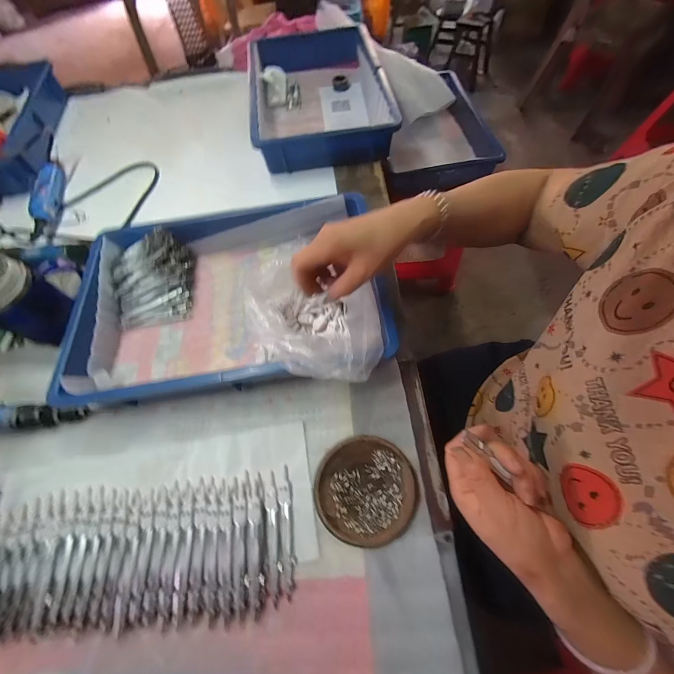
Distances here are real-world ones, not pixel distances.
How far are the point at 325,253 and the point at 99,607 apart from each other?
44.7 centimetres

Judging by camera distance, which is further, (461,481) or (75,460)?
(75,460)

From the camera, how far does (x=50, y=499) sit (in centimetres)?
36.9

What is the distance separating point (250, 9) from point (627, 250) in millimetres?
2693

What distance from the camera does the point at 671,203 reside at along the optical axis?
0.670 feet

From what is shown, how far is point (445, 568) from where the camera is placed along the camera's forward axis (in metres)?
0.309

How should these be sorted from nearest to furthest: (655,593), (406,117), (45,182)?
(655,593), (45,182), (406,117)

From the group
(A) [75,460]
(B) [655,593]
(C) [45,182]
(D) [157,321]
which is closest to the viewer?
(B) [655,593]

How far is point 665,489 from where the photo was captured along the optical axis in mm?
210

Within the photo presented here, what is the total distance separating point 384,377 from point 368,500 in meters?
0.148

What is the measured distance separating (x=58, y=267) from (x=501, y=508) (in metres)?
0.639

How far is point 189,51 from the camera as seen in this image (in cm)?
122.2

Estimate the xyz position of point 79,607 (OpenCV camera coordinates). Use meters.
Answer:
(-0.278, 0.292, 0.324)

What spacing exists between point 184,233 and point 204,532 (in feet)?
1.418

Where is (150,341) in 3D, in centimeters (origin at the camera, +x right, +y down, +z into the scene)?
(-28.8, 0.7, 46.3)

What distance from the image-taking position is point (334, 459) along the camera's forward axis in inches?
14.27

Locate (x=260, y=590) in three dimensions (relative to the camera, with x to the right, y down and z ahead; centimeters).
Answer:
(-8.2, 27.3, 32.2)

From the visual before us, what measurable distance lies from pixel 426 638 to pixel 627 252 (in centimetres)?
38.1

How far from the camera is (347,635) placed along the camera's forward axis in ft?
0.990

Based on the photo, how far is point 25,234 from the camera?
60.0 cm

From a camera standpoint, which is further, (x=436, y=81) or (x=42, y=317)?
(x=436, y=81)

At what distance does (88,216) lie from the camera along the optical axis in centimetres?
63.9
